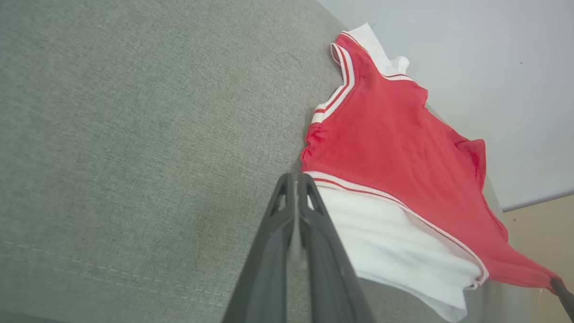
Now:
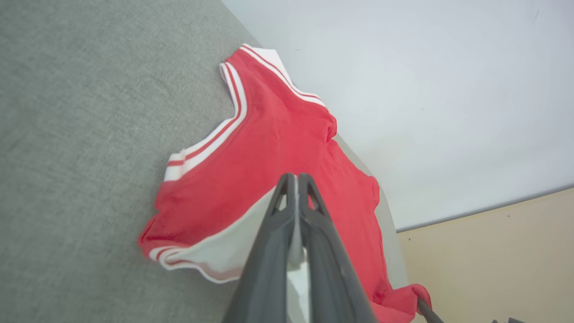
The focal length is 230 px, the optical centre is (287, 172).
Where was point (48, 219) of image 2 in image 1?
[256, 138]
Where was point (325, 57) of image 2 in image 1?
[409, 22]
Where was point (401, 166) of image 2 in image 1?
[507, 130]
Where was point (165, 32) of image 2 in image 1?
[286, 21]
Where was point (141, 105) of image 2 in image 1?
[286, 72]
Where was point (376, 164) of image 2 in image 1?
[474, 131]
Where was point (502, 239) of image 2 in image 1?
out of view
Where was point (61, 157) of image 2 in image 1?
[255, 103]
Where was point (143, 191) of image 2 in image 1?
[298, 128]
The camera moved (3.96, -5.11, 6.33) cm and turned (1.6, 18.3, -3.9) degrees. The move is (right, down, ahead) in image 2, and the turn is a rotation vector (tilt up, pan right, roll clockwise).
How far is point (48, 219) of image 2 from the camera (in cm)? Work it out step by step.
Match in image 1: (256, 138)
Lens distortion: too large to triangulate
Estimated depth: about 11.1 cm
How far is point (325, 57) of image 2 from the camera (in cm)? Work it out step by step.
Match in image 1: (409, 22)
Lens distortion: small
With the camera's turn undone = (409, 22) rotated by (-1.6, -18.3, 3.9) degrees = (333, 52)
Shift in x = 333 - 325 = 8 px, too small to triangulate
Estimated depth: about 56.6 cm
